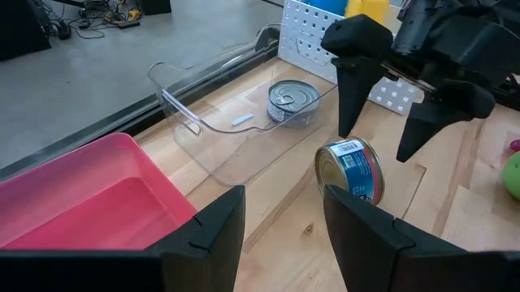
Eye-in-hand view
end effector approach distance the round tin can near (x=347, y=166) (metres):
0.154
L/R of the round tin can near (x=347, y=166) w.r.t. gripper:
right
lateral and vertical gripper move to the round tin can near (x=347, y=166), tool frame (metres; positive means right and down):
(0.077, 0.055)
